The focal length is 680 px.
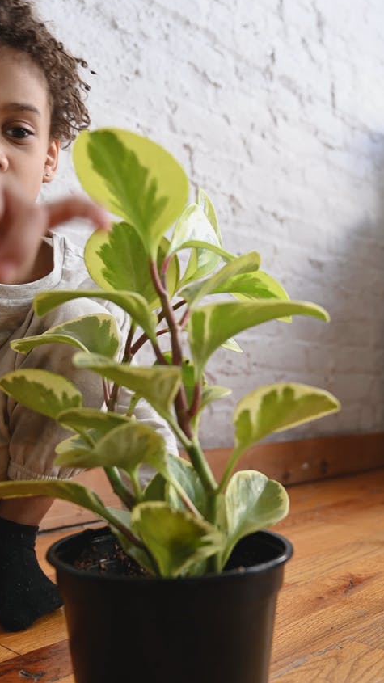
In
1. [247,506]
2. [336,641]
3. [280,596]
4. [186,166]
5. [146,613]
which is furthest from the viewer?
[186,166]

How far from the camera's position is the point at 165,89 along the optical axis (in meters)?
1.50

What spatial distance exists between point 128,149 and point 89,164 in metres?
0.03

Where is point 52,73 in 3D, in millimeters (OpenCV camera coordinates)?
(-216, -415, 1043)

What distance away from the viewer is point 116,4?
4.53 ft

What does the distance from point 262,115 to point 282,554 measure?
1.46 metres

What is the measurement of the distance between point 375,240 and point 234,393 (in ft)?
2.88

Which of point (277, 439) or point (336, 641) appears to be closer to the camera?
point (336, 641)

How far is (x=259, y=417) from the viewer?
19.4 inches

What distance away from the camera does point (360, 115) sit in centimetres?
218

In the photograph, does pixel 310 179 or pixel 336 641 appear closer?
pixel 336 641

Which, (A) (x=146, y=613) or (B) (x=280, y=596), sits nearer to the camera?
(A) (x=146, y=613)

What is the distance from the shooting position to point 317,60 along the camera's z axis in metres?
2.00

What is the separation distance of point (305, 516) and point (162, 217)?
109cm

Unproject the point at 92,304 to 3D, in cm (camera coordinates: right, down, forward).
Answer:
(-14, -5, 94)

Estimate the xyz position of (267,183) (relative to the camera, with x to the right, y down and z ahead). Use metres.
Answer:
(0.20, -0.42, 1.80)

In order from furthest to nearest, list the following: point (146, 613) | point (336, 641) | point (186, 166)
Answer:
point (186, 166) → point (336, 641) → point (146, 613)

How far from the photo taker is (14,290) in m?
0.97

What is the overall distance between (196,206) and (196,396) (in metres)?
0.19

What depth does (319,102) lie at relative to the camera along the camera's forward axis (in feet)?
6.57

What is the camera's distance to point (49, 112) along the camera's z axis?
3.45 ft

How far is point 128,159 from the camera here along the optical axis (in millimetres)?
480

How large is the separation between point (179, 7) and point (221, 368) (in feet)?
2.77
